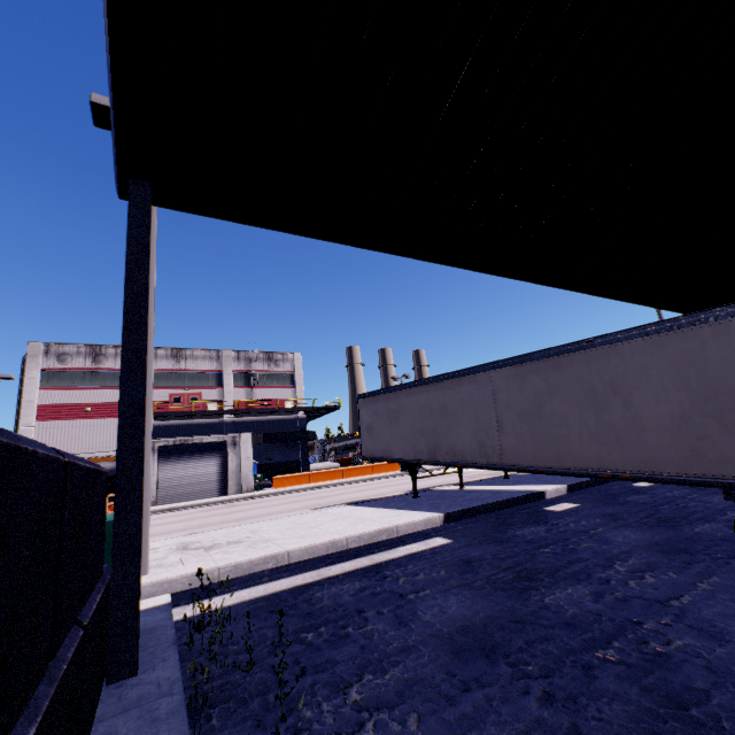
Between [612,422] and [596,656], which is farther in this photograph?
[612,422]

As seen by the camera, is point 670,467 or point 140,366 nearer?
point 140,366

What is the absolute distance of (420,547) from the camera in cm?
816

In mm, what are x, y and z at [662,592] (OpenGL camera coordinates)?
(4171, -3179, -5203)

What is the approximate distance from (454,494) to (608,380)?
688 centimetres

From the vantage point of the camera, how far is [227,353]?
132ft

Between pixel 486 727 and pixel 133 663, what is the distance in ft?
10.8

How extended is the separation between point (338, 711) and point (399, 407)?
10.4 m

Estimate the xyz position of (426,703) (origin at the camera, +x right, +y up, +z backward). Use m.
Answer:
(0.56, -3.16, -3.46)

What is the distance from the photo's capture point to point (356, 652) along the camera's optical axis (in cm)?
437

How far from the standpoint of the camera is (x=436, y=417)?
11.8 m

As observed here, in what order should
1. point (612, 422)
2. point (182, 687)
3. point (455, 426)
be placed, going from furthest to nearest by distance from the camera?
point (455, 426)
point (612, 422)
point (182, 687)

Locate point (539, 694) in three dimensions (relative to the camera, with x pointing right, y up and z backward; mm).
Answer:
(1612, -3068, -3451)

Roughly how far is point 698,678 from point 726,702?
32 cm

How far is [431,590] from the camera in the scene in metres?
5.89

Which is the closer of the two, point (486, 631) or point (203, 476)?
point (486, 631)

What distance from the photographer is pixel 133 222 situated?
4.61 m

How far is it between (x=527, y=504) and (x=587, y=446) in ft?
15.4

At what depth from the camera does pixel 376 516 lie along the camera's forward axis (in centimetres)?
987

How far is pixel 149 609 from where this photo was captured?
5355 mm

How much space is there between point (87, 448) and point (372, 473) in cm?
2565

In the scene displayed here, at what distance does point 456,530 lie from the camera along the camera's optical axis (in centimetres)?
931

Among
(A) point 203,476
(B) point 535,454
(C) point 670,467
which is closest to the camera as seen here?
(C) point 670,467
